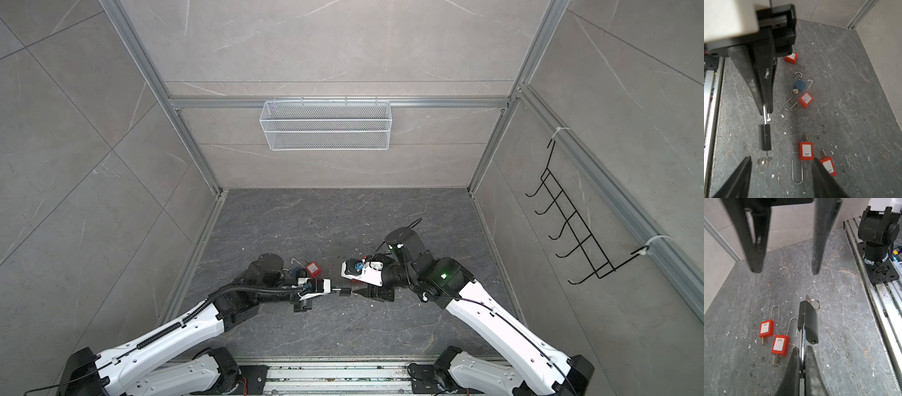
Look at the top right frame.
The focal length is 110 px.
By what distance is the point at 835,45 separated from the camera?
0.622 metres

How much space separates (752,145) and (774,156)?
0.228 ft

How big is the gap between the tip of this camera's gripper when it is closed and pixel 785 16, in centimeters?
13.2

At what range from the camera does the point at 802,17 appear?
2.028 ft

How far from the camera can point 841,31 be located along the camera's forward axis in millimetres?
693

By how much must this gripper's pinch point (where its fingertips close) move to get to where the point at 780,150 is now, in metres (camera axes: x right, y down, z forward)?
(-0.049, 0.094, 0.232)

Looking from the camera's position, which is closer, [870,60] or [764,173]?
[764,173]

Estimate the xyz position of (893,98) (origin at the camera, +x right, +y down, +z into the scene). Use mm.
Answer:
(403, -3, 601)

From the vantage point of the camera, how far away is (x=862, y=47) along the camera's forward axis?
2.315 feet

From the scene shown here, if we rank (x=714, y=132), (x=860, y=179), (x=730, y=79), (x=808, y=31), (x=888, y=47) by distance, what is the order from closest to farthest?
(x=714, y=132) → (x=730, y=79) → (x=860, y=179) → (x=808, y=31) → (x=888, y=47)

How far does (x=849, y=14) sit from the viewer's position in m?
0.726

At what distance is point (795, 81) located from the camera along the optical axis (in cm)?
43.7

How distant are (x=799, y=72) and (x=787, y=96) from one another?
116 mm

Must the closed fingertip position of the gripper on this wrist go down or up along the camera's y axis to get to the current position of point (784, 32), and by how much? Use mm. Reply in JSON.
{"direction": "up", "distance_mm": 122}

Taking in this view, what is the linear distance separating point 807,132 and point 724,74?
338mm

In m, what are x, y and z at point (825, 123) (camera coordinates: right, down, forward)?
(0.074, 0.084, 0.421)

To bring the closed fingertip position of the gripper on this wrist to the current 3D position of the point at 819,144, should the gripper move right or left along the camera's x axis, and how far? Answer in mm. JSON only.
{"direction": "right", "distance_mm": 69}

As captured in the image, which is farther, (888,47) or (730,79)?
(888,47)

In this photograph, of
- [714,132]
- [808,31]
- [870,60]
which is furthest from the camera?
[870,60]

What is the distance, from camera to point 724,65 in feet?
1.139

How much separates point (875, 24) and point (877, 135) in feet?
1.805

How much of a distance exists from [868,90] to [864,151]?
0.863 ft

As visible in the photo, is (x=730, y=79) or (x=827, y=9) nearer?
(x=730, y=79)

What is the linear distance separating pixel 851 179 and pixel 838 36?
0.626 meters

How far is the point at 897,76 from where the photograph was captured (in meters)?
0.597

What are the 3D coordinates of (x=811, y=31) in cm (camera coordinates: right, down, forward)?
(3.5, -32.5, 59.3)

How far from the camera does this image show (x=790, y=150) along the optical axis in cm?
33.8
